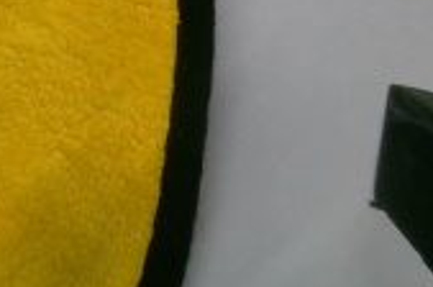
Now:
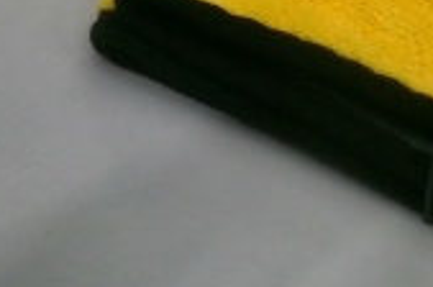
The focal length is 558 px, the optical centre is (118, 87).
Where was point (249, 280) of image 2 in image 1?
out of view
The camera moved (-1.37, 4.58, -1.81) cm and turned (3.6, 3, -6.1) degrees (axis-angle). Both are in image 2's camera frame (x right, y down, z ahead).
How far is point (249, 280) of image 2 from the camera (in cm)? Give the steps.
Same point in image 1: out of view, so can't triangulate
Depth by eye: about 13.1 cm
